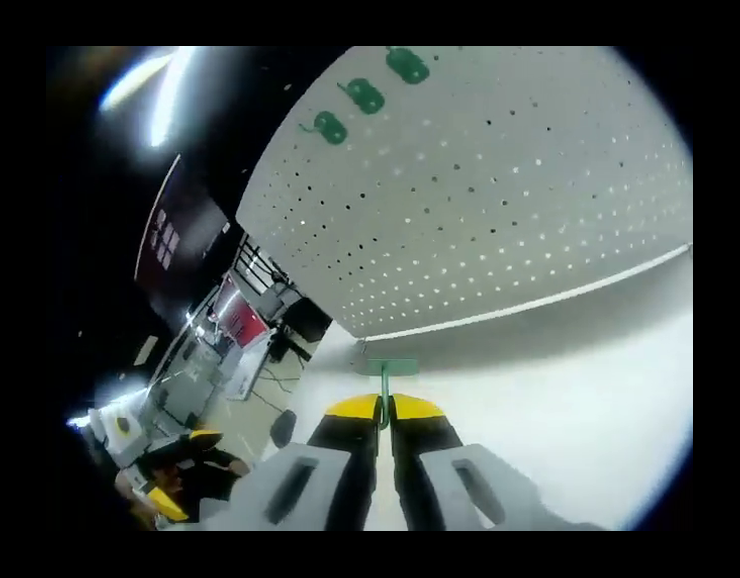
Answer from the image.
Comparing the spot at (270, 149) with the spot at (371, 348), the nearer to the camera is the spot at (270, 149).
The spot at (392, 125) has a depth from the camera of 151mm.
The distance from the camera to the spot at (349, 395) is 362mm.
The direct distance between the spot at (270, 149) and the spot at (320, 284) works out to 237mm.
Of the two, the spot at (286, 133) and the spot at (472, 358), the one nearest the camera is the spot at (286, 133).
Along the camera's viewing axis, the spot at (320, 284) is 361mm out.
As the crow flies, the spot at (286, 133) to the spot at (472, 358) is 363mm.
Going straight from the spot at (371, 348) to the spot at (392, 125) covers 385mm.
